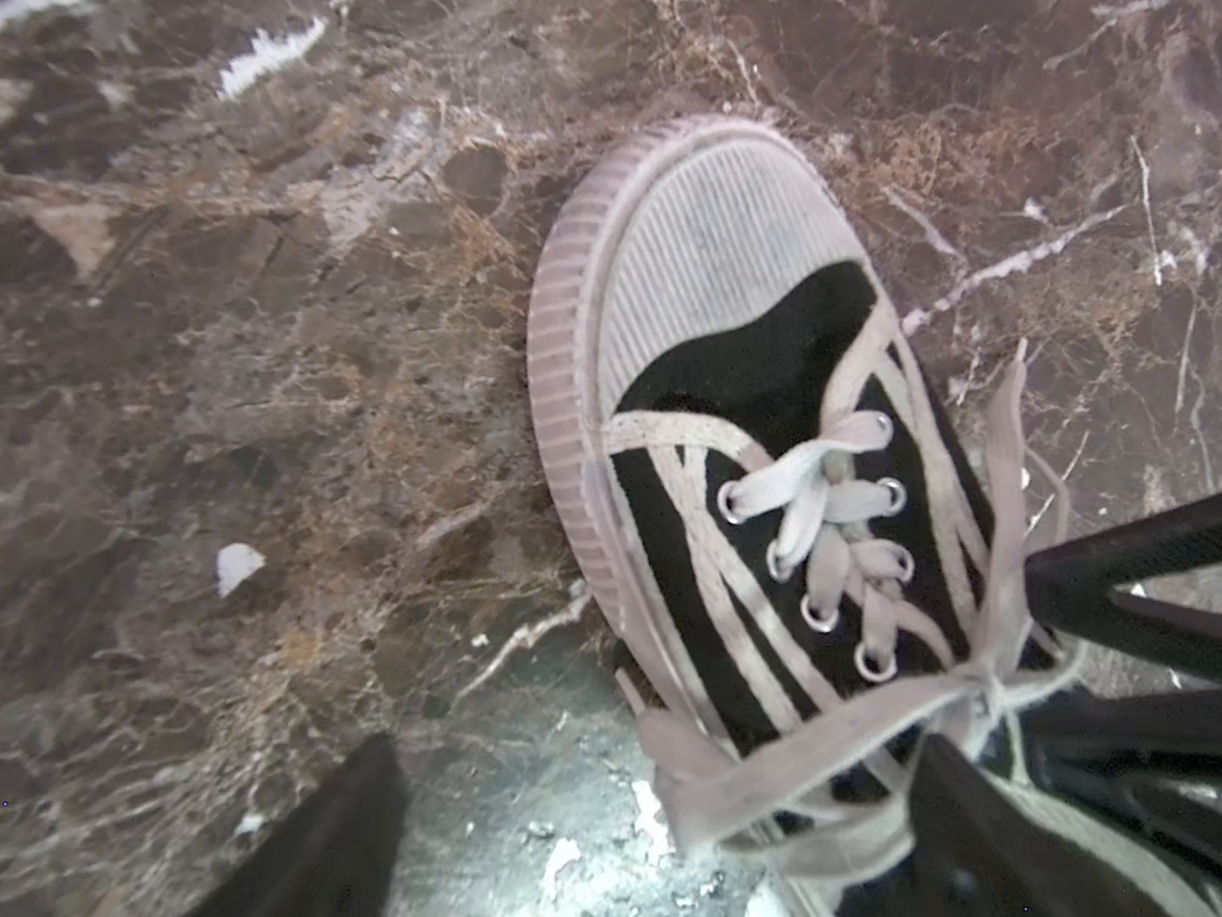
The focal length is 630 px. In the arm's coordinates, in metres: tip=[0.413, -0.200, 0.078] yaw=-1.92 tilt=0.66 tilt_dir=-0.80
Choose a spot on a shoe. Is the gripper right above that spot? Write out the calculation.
Shoe: at (801, 558)
Spot straight below the gripper: (555, 659)
Offset right in the image ~ 0.047 m
Offset up in the image ~ 0.025 m
Image right, in the arm's axes = (cos(yaw), sin(yaw)) = (cos(-1.92), sin(-1.92)) = (-0.342, -0.940)
Image up, in the arm's axes = (-sin(yaw), cos(yaw)) = (0.940, -0.342)
Move = offset right * image right + offset up * image up = 0.047 * (-0.342, -0.940) + 0.025 * (0.940, -0.342) = (0.007, -0.053) m
New position = tip + move = (0.413, -0.200) + (0.007, -0.053) = (0.420, -0.253) m
Length of the move = sqrt(0.007**2 + (-0.053)**2) = 0.053 m
Lined up (within 0.02 m)? 0.053 >= 0.02, so no
